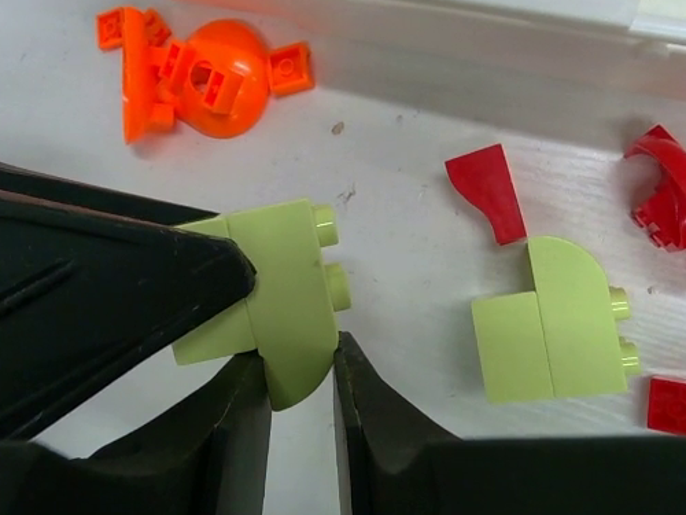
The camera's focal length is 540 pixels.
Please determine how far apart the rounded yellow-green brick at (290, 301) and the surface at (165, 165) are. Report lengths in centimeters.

About 14.5 centimeters

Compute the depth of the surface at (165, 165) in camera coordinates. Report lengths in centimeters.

About 24.2 centimeters

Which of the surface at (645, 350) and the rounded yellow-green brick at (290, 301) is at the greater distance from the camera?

The surface at (645, 350)

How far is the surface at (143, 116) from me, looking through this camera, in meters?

About 0.219 meters

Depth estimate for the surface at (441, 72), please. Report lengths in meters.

About 0.201 meters

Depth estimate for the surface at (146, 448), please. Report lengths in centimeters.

About 7.2 centimeters

